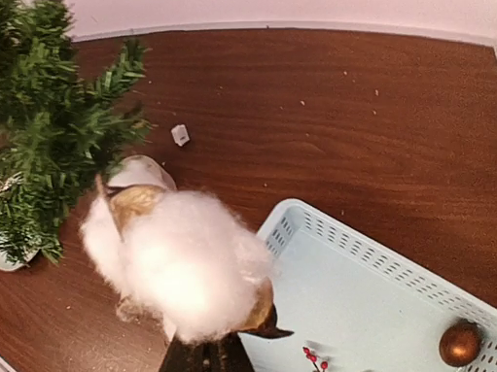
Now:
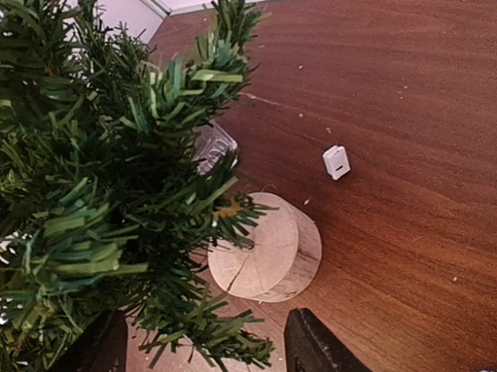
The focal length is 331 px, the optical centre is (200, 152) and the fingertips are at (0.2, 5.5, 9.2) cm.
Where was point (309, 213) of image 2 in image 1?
[167, 169]
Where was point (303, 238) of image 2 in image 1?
[167, 177]
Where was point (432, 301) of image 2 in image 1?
[254, 200]
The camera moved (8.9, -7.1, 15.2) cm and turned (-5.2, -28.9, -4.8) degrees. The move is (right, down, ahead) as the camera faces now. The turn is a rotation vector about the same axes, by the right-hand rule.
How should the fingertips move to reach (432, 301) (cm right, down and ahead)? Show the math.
In image 1: (254, 200)
Lens distortion: too large to triangulate
Depth ≈ 18.7 cm
Right of the camera ≈ 17.4 cm
Down from the camera ≈ 11.2 cm
Offset = (right, down, depth) - fingertips = (17.4, 11.2, 18.7) - (0.2, 5.5, 9.2) = (17.2, 5.7, 9.5) cm
Between the fingers? no
